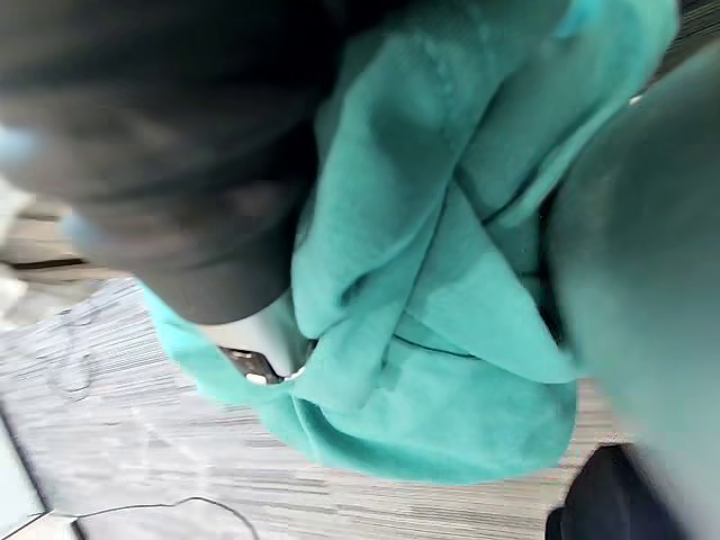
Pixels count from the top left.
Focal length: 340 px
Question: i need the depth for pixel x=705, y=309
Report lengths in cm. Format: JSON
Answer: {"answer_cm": 8.3}

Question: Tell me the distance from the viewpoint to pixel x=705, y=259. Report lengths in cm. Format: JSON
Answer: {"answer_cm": 8.3}

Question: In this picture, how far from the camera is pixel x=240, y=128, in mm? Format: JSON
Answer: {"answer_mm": 56}

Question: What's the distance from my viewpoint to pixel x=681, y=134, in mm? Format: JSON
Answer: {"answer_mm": 90}

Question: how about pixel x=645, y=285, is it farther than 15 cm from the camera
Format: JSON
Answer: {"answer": false}

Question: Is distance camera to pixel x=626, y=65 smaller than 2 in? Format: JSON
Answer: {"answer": false}

